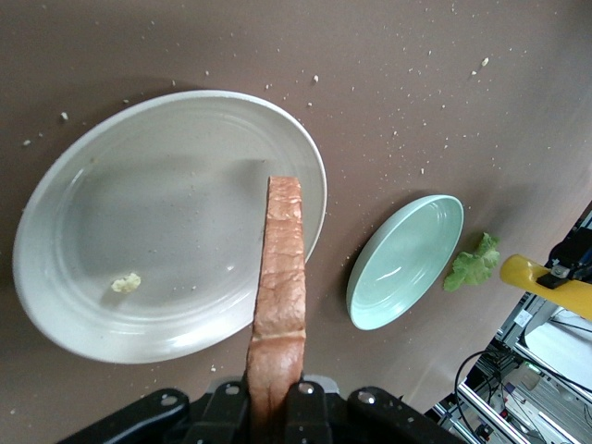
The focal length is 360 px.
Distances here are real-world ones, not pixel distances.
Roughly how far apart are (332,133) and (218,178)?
0.337 feet

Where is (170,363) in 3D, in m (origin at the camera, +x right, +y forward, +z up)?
(-0.112, 0.312, -0.120)

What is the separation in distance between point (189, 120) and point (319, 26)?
0.352 feet

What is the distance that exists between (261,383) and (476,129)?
42.2 centimetres

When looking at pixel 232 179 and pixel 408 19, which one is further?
pixel 408 19

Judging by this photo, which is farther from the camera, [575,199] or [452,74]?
[575,199]

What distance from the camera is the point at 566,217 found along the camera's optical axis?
1.018m

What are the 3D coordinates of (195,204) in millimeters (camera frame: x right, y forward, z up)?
(-69, 240, 14)

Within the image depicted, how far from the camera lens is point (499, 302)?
1061 mm

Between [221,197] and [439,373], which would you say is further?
[439,373]

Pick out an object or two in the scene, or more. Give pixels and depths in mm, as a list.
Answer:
- beige plate (74, 203): 184 mm
- slice (279, 297): 133 mm

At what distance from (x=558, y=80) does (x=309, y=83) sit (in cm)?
44.2

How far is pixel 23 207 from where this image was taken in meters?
0.184

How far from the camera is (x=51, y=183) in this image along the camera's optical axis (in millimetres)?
164

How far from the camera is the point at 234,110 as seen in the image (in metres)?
0.211

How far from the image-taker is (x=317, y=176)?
0.270 meters

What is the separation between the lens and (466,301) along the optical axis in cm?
81.2

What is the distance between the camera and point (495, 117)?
43.9 centimetres
